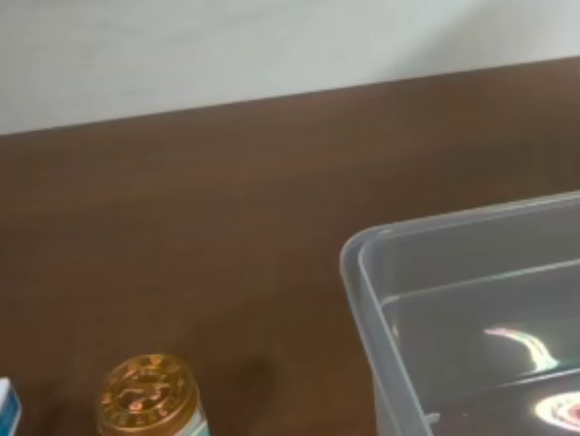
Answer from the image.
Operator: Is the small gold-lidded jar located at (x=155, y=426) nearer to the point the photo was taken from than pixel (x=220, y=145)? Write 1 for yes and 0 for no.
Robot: 1
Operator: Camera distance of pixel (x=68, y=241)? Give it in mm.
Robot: Depth: 452 mm.
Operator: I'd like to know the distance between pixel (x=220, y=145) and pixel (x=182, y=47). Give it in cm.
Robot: Roughly 10.7 cm.
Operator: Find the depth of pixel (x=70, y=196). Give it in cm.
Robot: Around 50.2 cm.
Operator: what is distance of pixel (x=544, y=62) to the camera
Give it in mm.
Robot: 648 mm or so.
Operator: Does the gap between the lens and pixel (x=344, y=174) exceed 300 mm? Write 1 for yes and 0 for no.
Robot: 1
